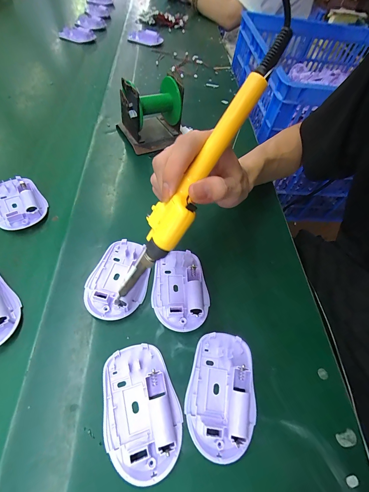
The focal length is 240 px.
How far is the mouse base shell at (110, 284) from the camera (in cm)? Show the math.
Edges: (116, 241), (116, 320)
True size ≈ 8.8 cm
Size in the image = 320 − 241 = 79 px
Distance from the camera = focal length × true size ÷ size in the image = 240 × 8.8 ÷ 79 = 26.7 cm
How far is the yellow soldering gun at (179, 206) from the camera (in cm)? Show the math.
Edges: (287, 27), (118, 304)
True size ≈ 26.4 cm
Size in the image = √((287 − 118)² + (304 − 27)²) = 324 px
Distance from the camera = focal length × true size ÷ size in the image = 240 × 26.4 ÷ 324 = 19.6 cm
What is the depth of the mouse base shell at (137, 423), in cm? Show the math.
Edges: (142, 343), (144, 487)
True size ≈ 12.1 cm
Size in the image = √((144 − 142)² + (487 − 343)²) = 144 px
Distance from the camera = focal length × true size ÷ size in the image = 240 × 12.1 ÷ 144 = 20.2 cm
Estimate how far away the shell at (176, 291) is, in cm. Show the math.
Edges: (180, 251), (180, 332)
True size ≈ 9.1 cm
Size in the image = 332 − 251 = 81 px
Distance from the camera = focal length × true size ÷ size in the image = 240 × 9.1 ÷ 81 = 27.0 cm
